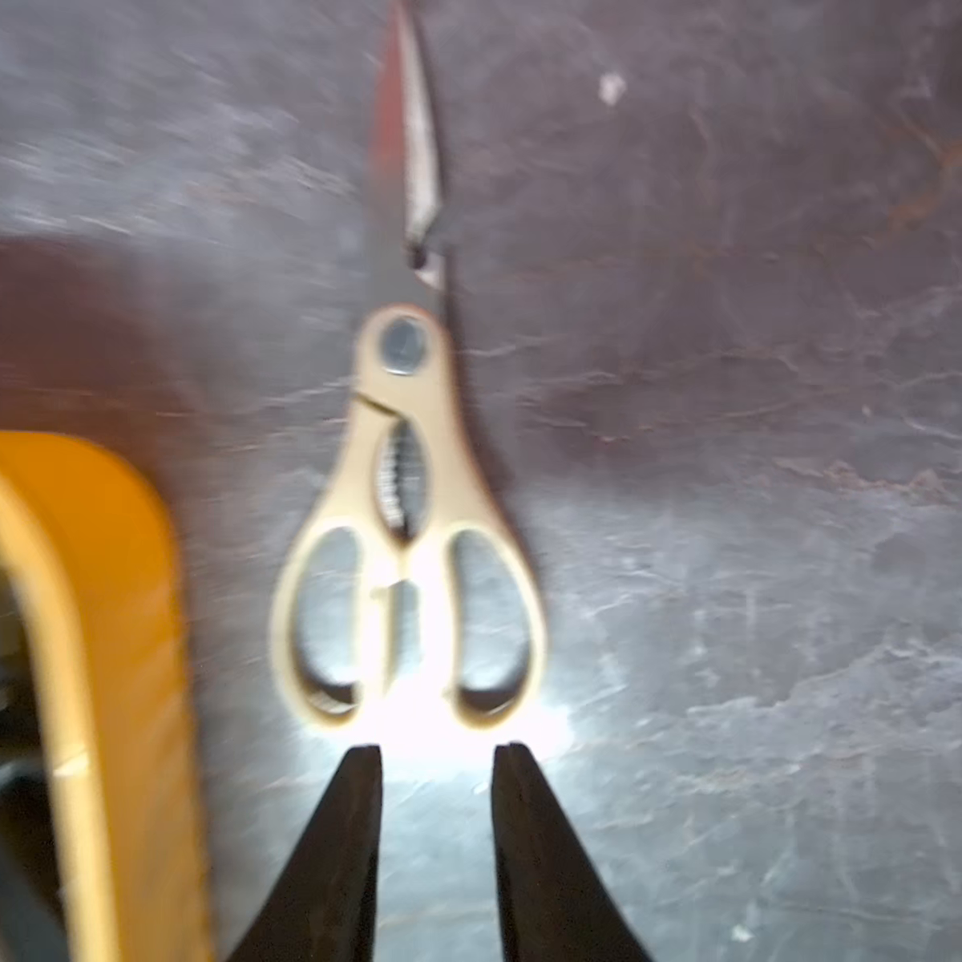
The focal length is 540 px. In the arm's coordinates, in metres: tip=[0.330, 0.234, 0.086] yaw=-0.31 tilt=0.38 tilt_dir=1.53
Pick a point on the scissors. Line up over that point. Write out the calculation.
Scissors: pixel (403, 355)
Going straight down, the gripper lands at: (457, 630)
Gap right in the image ≈ -0.017 m
Gap up in the image ≈ 0.076 m
Image right, in the arm's axes = (cos(yaw), sin(yaw)) = (cos(-0.31), sin(-0.31)) = (0.952, -0.305)
Image up, in the arm's axes = (-sin(yaw), cos(yaw)) = (0.305, 0.952)
Move = gap right × image right + gap up × image up = -0.017 × (0.952, -0.305) + 0.076 × (0.305, 0.952) = (0.007, 0.078) m
Target = tip + move = (0.330, 0.234) + (0.007, 0.078) = (0.337, 0.312) m
Distance to move = √(0.007² + 0.078²) = 0.078 m
Lined up already (within 0.02 m)? 0.078 ≥ 0.02, so no
